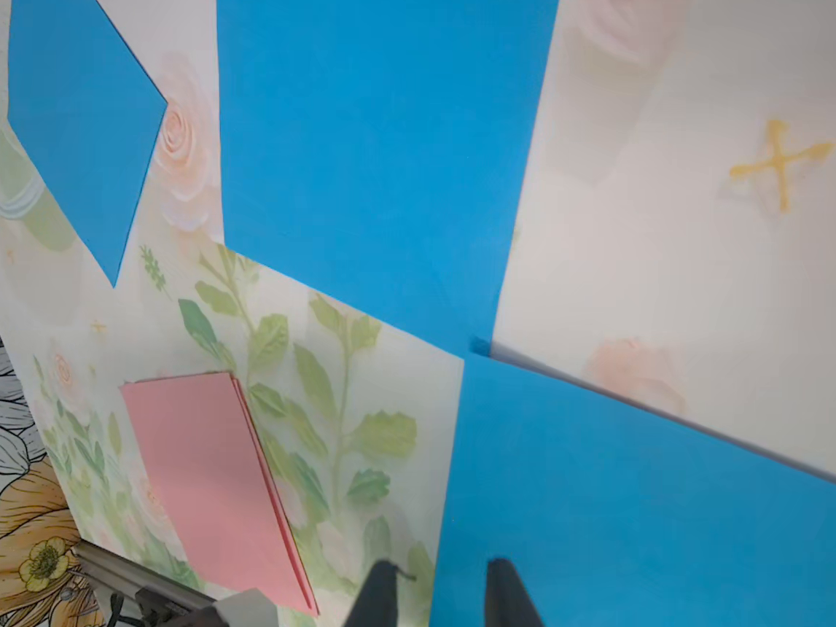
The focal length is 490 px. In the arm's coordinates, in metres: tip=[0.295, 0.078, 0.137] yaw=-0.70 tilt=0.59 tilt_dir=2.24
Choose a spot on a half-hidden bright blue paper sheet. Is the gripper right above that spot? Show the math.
Half-hidden bright blue paper sheet: pixel (732, 585)
Spot straight below the gripper: (622, 333)
Gap right in the image ~ 0.056 m
Gap up in the image ~ -0.093 m
Image right, in the arm's axes = (cos(yaw), sin(yaw)) = (cos(-0.70), sin(-0.70)) = (0.765, -0.644)
Image up, in the arm's axes = (-sin(yaw), cos(yaw)) = (0.644, 0.765)
Move = gap right * image right + gap up * image up = 0.056 * (0.765, -0.644) + (-0.093) * (0.644, 0.765) = (-0.017, -0.107) m
New position = tip + move = (0.295, 0.078) + (-0.017, -0.107) = (0.278, -0.029) m
Length of the move = sqrt((-0.017)**2 + (-0.107)**2) = 0.108 m
Lined up (within 0.02 m)? 0.108 >= 0.02, so no
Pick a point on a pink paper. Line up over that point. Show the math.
Pink paper: pixel (192, 425)
Spot straight below the gripper: (622, 333)
Gap right in the image ~ -0.326 m
Gap up in the image ~ -0.156 m
Image right, in the arm's axes = (cos(yaw), sin(yaw)) = (cos(-0.70), sin(-0.70)) = (0.765, -0.644)
Image up, in the arm's axes = (-sin(yaw), cos(yaw)) = (0.644, 0.765)
Move = gap right * image right + gap up * image up = -0.326 * (0.765, -0.644) + (-0.156) * (0.644, 0.765) = (-0.350, 0.091) m
New position = tip + move = (0.295, 0.078) + (-0.350, 0.091) = (-0.055, 0.169) m
Length of the move = sqrt((-0.350)**2 + 0.091**2) = 0.362 m
Lined up already (within 0.02 m)? 0.362 >= 0.02, so no
